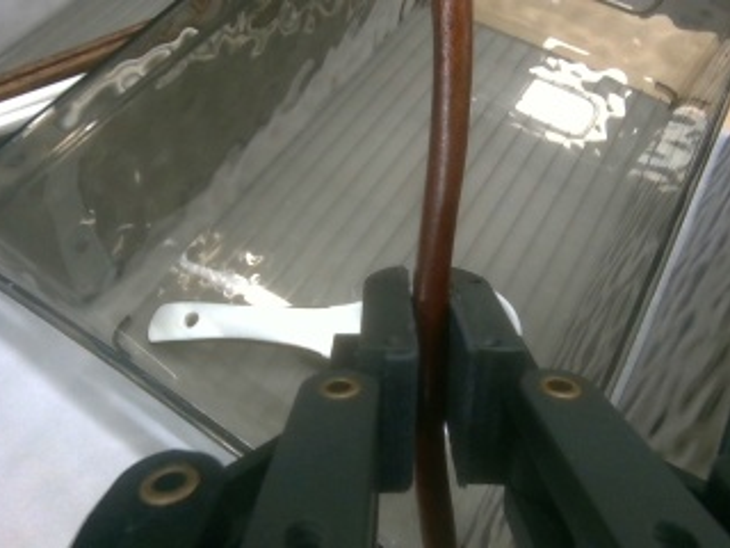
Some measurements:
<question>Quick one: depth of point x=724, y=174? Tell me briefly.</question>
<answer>Point x=724, y=174 has a depth from the camera of 207 mm.</answer>
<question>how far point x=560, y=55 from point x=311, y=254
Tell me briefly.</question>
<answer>The 3D distance between point x=560, y=55 and point x=311, y=254 comes to 176 mm.</answer>
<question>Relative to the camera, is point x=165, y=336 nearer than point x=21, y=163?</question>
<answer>nope</answer>
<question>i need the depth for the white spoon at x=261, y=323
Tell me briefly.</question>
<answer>Looking through the camera, the white spoon at x=261, y=323 is about 177 mm away.</answer>
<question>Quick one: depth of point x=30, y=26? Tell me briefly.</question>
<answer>Point x=30, y=26 has a depth from the camera of 277 mm.</answer>
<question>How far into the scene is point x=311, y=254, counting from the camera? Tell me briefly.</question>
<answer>The estimated depth of point x=311, y=254 from the camera is 209 mm.</answer>
